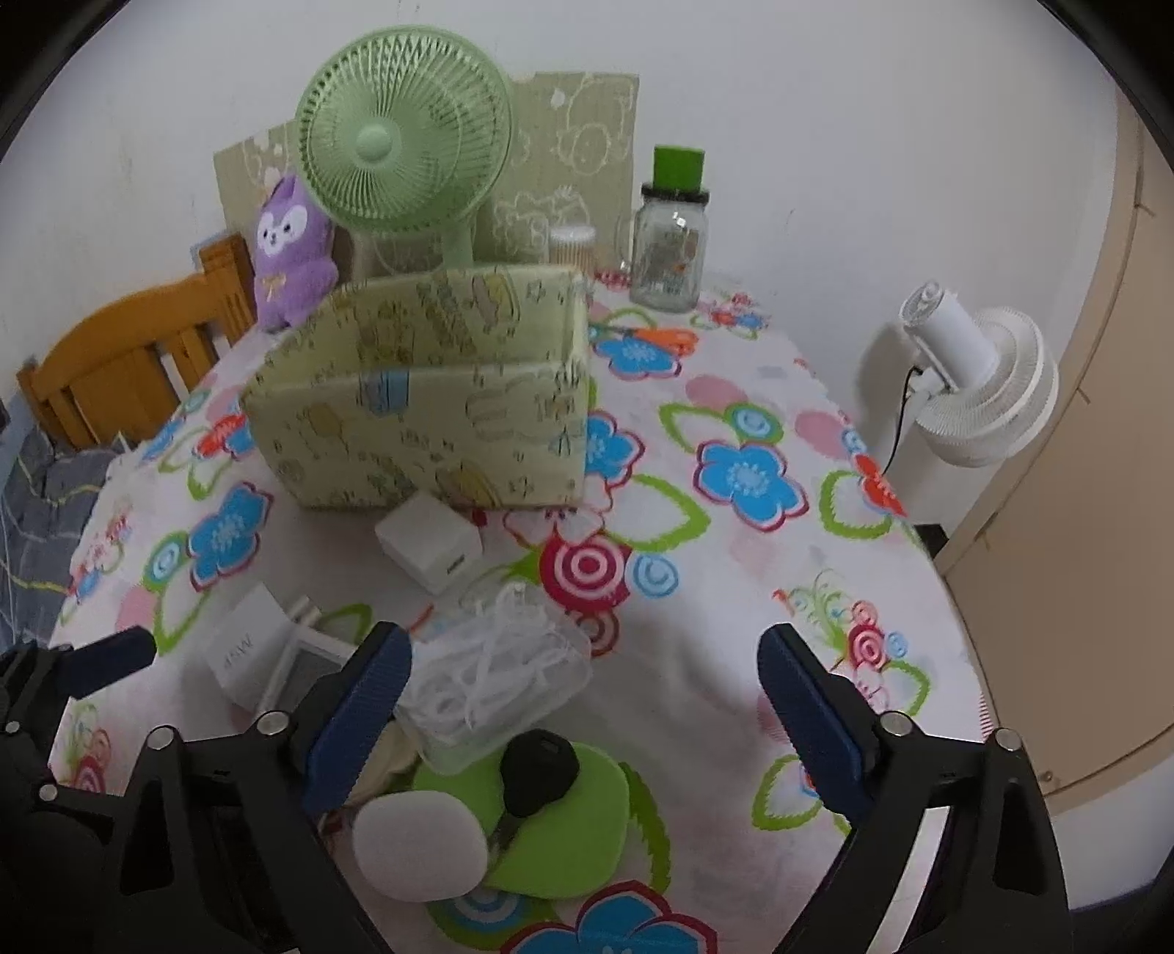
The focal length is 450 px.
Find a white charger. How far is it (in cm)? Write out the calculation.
Location: (422, 534)
Endpoints: (402, 568), (457, 513)
Apparent size = sqrt((457 - 402)^2 + (568 - 513)^2) = 78 px
True size ≈ 4.1 cm
Depth = focal length * true size / apparent size = 450 * 4.1 / 78 = 23.7 cm
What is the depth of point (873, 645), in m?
0.21
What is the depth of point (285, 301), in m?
0.43
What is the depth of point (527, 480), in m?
0.25
